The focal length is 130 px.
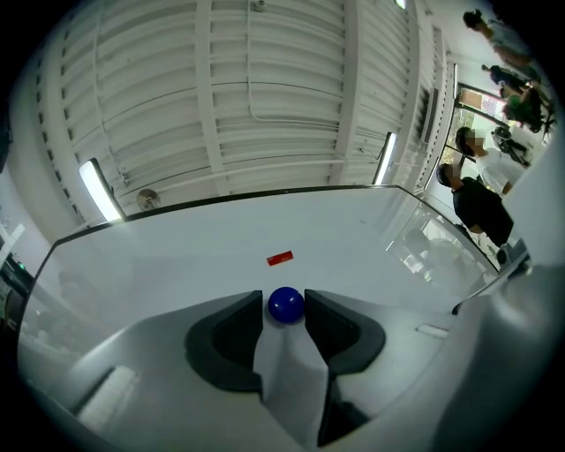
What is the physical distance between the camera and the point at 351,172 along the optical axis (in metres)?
1.928

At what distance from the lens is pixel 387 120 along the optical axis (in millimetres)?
1520

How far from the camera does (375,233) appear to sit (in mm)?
180

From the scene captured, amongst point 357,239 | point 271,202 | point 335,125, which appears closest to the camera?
point 357,239

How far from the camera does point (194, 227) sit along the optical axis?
155 millimetres

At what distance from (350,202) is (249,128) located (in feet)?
4.215

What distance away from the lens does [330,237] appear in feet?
0.541

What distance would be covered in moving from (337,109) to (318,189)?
5.671ft

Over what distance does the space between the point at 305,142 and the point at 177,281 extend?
1.669 m

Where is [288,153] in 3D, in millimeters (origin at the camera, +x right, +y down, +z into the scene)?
(72, -814, 1382)

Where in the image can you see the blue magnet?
[285,305]

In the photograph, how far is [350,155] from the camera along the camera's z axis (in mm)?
1526

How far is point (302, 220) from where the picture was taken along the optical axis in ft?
0.612

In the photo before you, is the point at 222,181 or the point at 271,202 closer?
the point at 271,202

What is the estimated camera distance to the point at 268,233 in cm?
16.0

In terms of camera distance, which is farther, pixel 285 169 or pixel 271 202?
pixel 285 169

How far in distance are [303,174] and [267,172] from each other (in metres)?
0.482

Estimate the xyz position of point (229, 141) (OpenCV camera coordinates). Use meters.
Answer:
(-0.494, -0.791, 1.083)
